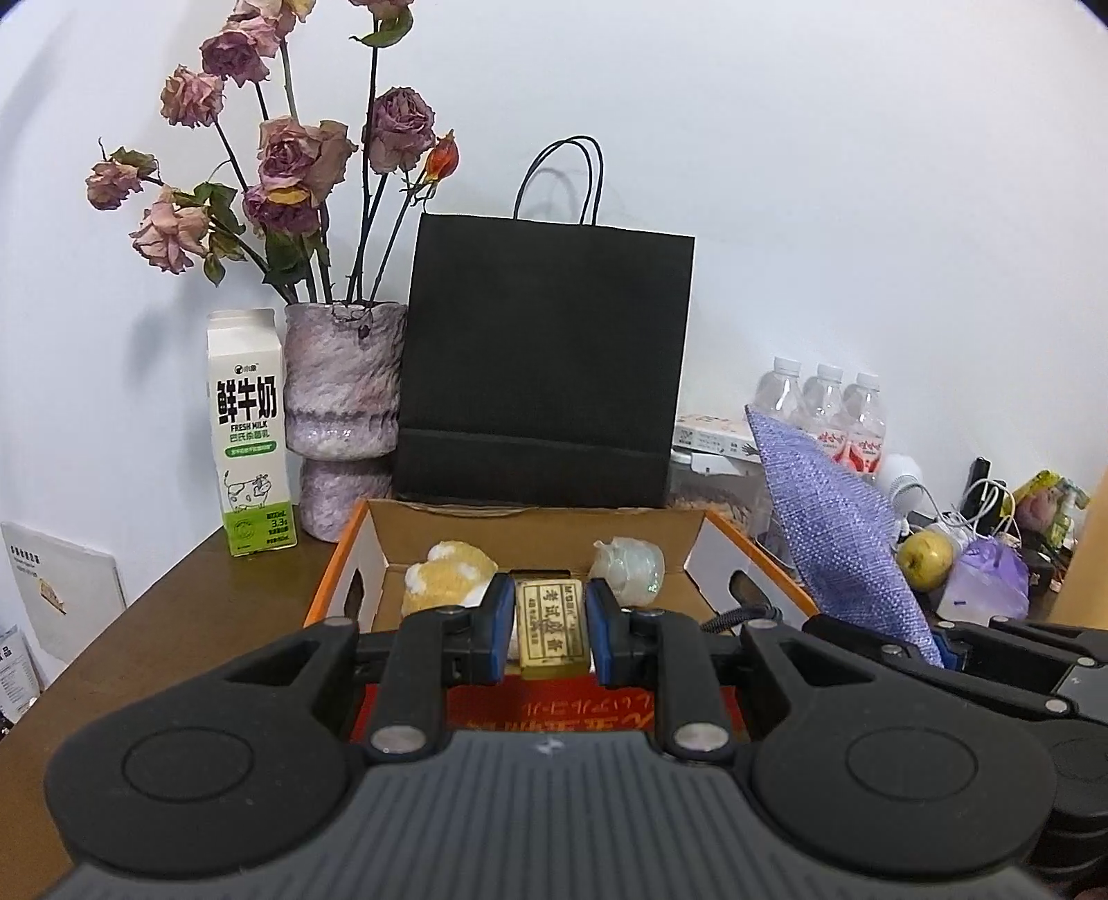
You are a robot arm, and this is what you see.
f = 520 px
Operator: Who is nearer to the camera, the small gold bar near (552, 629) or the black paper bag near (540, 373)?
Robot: The small gold bar
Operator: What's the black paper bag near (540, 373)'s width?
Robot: 25.3 cm
